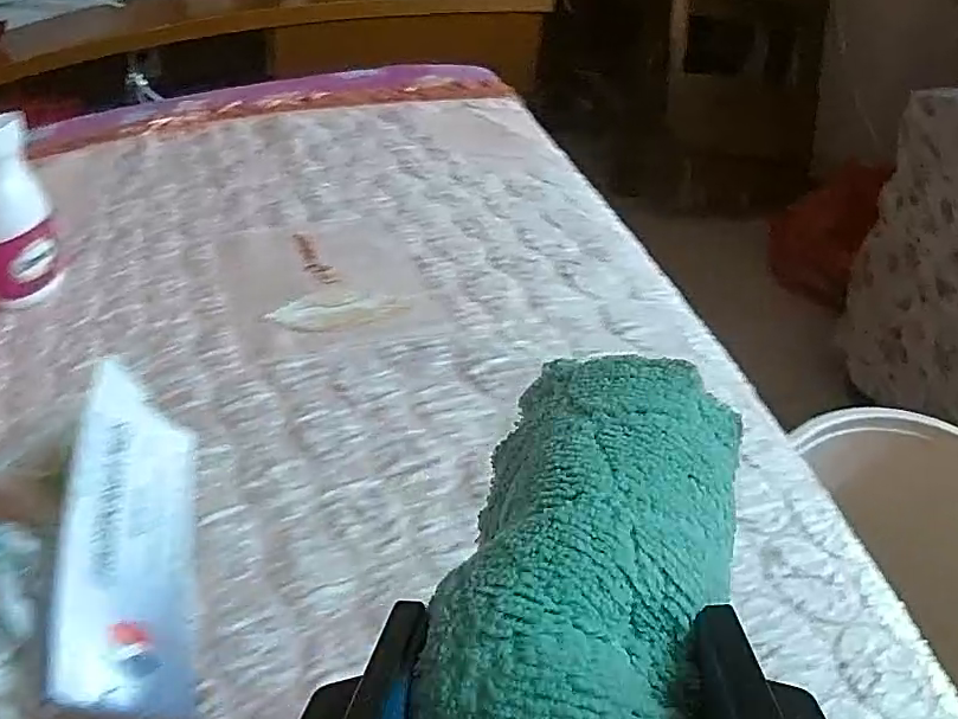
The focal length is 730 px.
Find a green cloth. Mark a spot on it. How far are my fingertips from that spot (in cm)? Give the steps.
Where the fingertips would meet: at (562, 640), depth ~ 13.1 cm
Green cloth: at (584, 660), depth ~ 9.7 cm
Forward = object depth - fingertip depth = 9.7 - 13.1 = -3.4 cm
Right of the fingertips ~ 0.3 cm
Down from the fingertips ~ -0.6 cm
Total distance = sqrt(forward**2 + right**2 + down**2) = sqrt((-3.4)**2 + 0.3**2 + (-0.6)**2) = 3.5 cm
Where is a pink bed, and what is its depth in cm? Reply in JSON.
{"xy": [360, 245], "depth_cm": 39.7}
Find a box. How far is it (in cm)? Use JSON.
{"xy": [122, 553], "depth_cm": 19.3}
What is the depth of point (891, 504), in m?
0.514
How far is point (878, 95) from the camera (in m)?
1.352
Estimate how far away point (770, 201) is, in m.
1.447
